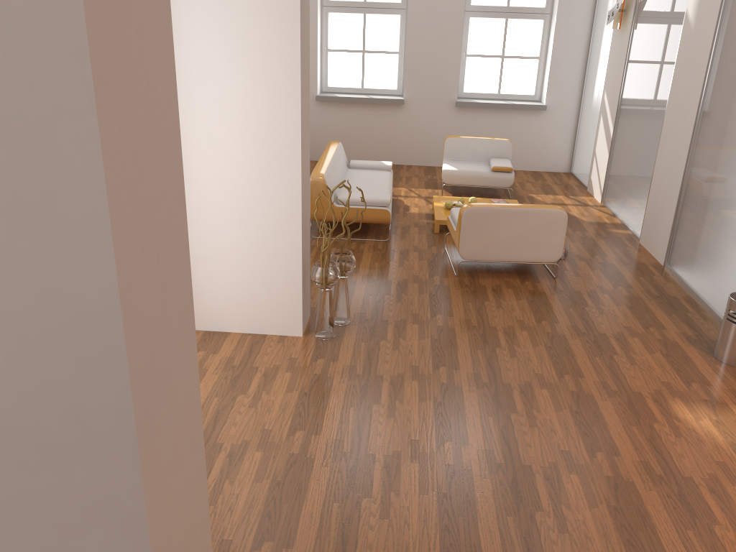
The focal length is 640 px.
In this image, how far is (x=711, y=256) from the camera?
5178 mm

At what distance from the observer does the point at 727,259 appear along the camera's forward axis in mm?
4923

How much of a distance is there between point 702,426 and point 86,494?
3275mm

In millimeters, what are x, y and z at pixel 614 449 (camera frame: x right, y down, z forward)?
(1320, 928, 3407)

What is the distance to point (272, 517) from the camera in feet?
9.39

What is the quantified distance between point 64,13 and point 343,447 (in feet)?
8.35

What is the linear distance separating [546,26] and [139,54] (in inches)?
354

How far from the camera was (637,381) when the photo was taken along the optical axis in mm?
4076

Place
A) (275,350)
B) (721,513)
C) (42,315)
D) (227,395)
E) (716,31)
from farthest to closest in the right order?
1. (716,31)
2. (275,350)
3. (227,395)
4. (721,513)
5. (42,315)

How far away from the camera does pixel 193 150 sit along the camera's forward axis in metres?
4.06

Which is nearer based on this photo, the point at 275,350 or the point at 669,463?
the point at 669,463

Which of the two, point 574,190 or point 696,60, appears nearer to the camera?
point 696,60

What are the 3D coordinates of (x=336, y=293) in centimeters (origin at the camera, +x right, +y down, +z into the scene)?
(-23, 13, 462)

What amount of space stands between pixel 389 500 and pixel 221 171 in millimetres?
2297

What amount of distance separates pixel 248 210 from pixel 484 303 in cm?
207

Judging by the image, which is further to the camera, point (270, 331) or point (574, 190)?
point (574, 190)

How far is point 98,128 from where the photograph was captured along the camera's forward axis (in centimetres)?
140

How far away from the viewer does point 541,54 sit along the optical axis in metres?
9.54

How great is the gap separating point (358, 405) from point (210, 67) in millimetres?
2216

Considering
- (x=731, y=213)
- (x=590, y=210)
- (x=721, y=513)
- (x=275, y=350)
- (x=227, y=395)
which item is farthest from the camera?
(x=590, y=210)

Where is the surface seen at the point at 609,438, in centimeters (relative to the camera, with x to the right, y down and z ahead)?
(133, 89, 350)

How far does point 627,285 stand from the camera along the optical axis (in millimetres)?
5588

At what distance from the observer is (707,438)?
352 centimetres
